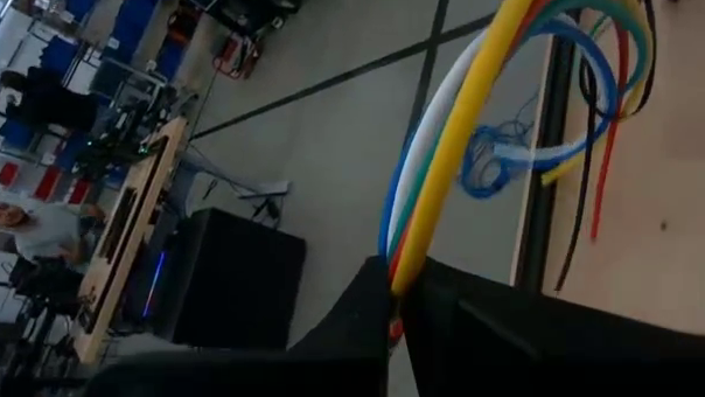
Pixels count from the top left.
The distance from the camera to the surface at (283, 56) is 3.4 m.
The z-distance from the camera to the surface at (235, 173) is 3.2 m.
The image puts the surface at (329, 69) at a depth of 2.6 m.
Relative to the camera, the surface at (237, 64) sits at a depth of 3.8 m.
Comparing the surface at (346, 76) and the surface at (248, 86), the smaller distance from the camera belongs to the surface at (346, 76).
As the crow flies, the surface at (329, 69) to the surface at (235, 173) is 1.2 m.
The estimated depth of the surface at (96, 169) from the camera is 2.3 m.
